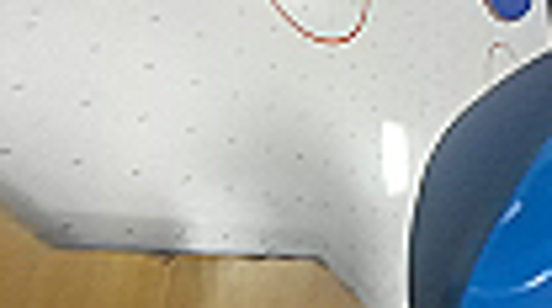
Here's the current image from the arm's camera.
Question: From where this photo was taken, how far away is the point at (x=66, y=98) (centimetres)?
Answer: 20 centimetres

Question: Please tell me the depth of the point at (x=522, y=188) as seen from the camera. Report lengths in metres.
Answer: 0.08 metres

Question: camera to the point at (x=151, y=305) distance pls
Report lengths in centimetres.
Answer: 19 centimetres

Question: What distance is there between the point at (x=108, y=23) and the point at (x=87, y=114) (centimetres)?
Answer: 4 centimetres

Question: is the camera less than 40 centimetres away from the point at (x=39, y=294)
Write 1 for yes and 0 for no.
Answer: 1

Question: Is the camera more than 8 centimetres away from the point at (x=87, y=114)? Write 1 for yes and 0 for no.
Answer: 1

